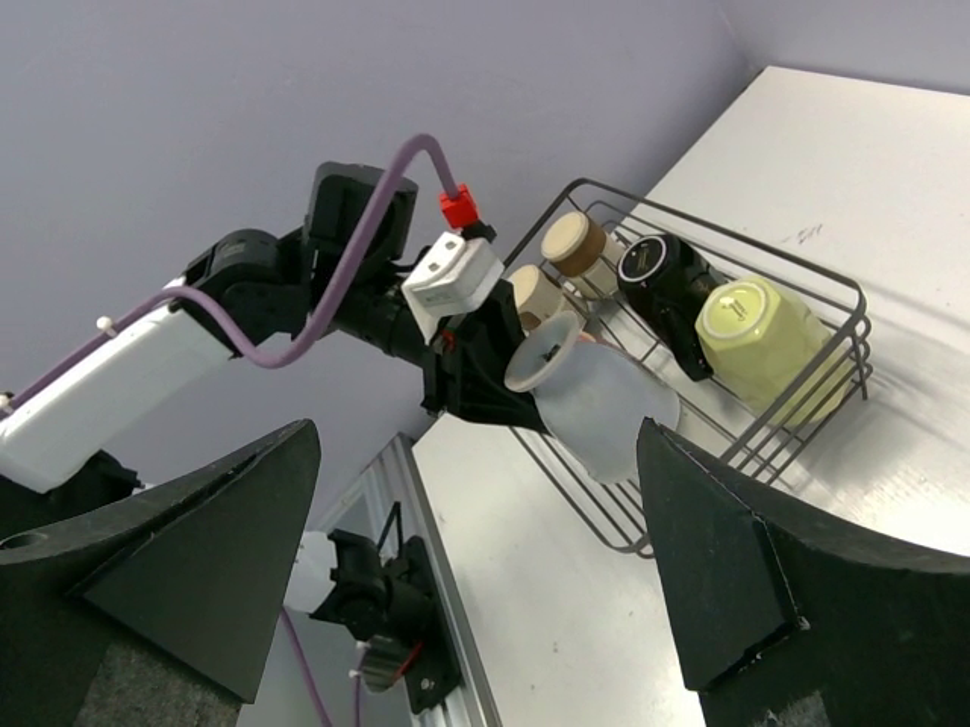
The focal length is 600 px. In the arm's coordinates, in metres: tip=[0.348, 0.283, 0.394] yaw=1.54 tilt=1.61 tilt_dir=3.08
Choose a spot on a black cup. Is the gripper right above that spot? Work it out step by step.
Black cup: pixel (664, 276)
Going straight down, the gripper lands at: (911, 712)
Gap right in the picture ≈ -0.026 m
Gap up in the picture ≈ 0.305 m
Picture right, in the arm's axes = (cos(yaw), sin(yaw)) = (cos(1.54), sin(1.54)) = (0.031, 1.000)
Picture up, in the arm's axes = (-sin(yaw), cos(yaw)) = (-1.000, 0.031)
Move = gap right * picture right + gap up * picture up = -0.026 * (0.031, 1.000) + 0.305 * (-1.000, 0.031) = (-0.306, -0.017) m
Target = tip + move = (0.348, 0.283) + (-0.306, -0.017) = (0.042, 0.266) m
Length of the move = sqrt((-0.306)^2 + (-0.017)^2) = 0.306 m
Lined up (within 0.02 m)? 0.306 >= 0.02, so no
